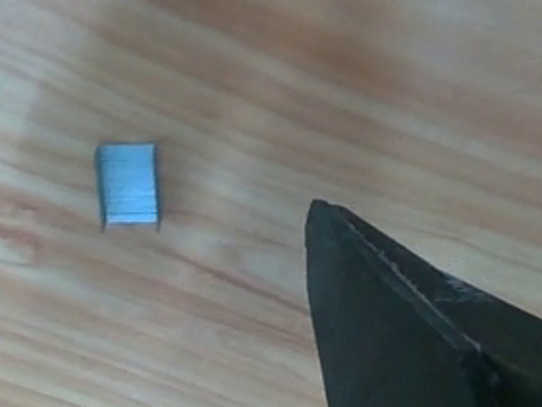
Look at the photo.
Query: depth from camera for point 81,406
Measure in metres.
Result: roughly 0.207 m
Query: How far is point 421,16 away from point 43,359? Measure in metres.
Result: roughly 0.118 m
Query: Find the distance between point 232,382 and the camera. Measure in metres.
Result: roughly 0.205 m
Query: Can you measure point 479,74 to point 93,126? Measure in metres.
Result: roughly 0.080 m
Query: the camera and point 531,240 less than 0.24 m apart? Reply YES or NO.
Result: YES
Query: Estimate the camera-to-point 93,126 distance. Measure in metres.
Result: roughly 0.175 m
